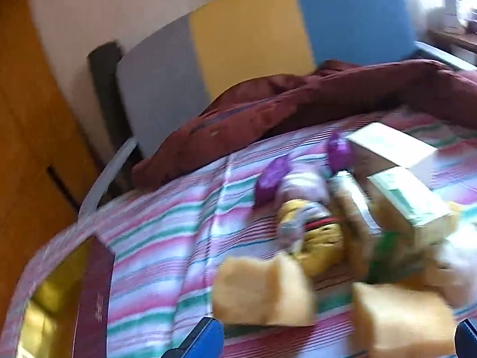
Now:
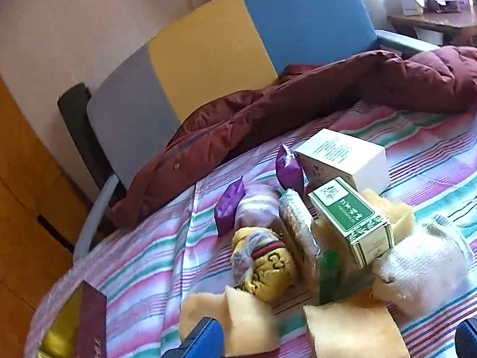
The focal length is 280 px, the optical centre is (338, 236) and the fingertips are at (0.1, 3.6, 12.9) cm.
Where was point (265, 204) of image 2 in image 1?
[312, 183]
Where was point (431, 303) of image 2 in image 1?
out of view
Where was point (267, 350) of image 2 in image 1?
[306, 324]
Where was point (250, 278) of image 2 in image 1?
[299, 249]
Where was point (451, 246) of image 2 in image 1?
out of view
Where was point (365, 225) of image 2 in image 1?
[428, 212]
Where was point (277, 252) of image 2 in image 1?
[331, 228]
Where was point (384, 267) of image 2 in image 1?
[439, 254]
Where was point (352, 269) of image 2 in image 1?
[405, 253]
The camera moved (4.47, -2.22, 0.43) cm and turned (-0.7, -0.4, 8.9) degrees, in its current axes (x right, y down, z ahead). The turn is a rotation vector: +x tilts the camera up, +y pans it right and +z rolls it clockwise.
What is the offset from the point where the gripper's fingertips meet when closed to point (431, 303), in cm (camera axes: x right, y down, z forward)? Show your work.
Match in image 1: out of view, so can't triangulate
Depth by eye ~ 18.3 cm
Right of the camera ~ 6.4 cm
Down from the camera ~ 4.6 cm
From the fingertips = (right, down, depth) - fingertips = (6.4, 4.6, 18.3) - (0.1, 3.6, 12.9) = (6.3, 1.0, 5.4) cm
If I closed now, would that point be between the fingertips? no
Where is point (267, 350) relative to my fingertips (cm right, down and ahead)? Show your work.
Match in image 1: (306, 324)
Lens distortion: too large to triangulate
Depth by eye ~ 20.3 cm
Right of the camera ~ -5.6 cm
Down from the camera ~ 9.0 cm
From the fingertips = (right, down, depth) - fingertips = (-5.6, 9.0, 20.3) - (0.1, 3.6, 12.9) = (-5.7, 5.4, 7.4) cm
If I closed now, would that point be between the fingertips? no
